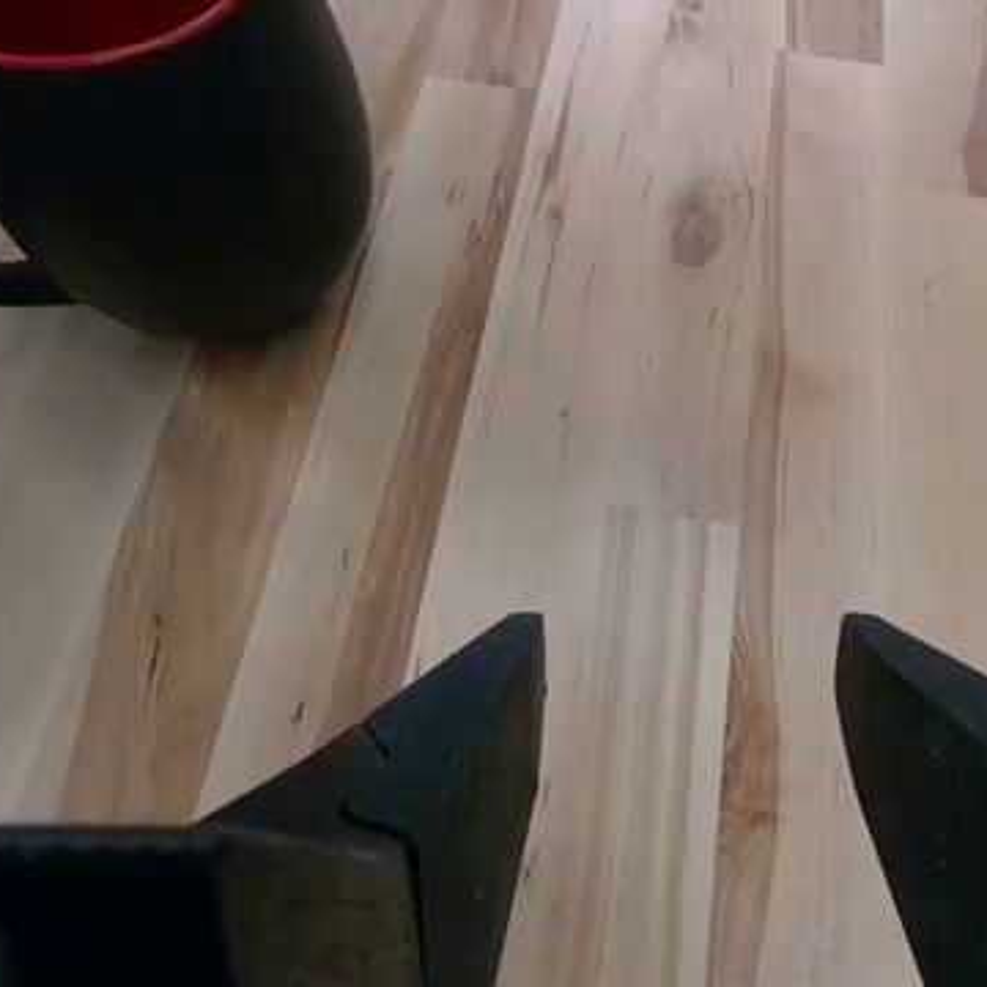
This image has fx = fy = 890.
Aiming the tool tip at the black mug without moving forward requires 117 mm to the left and 68 mm up.
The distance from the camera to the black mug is 199 mm.
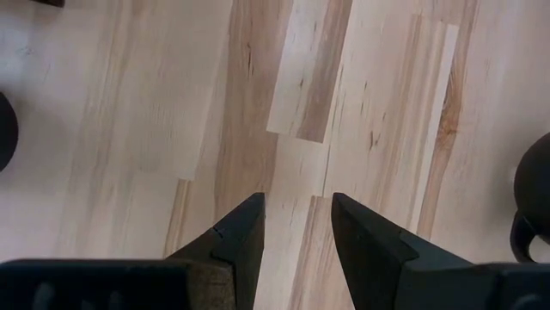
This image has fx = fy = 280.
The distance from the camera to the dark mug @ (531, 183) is 191 mm.
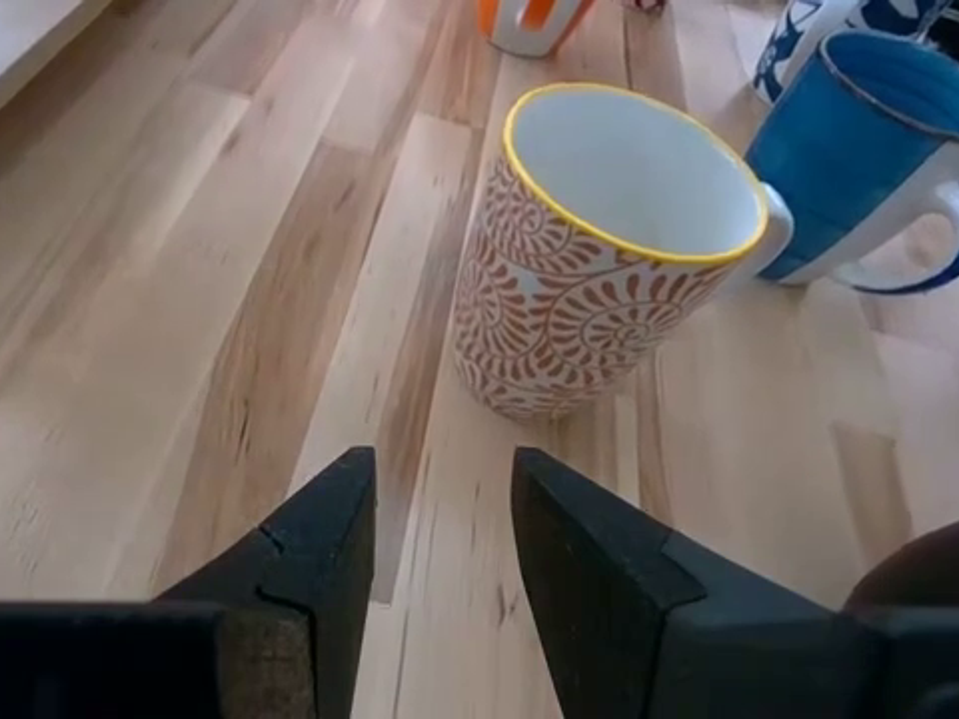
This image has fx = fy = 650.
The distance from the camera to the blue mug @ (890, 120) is 261 mm.
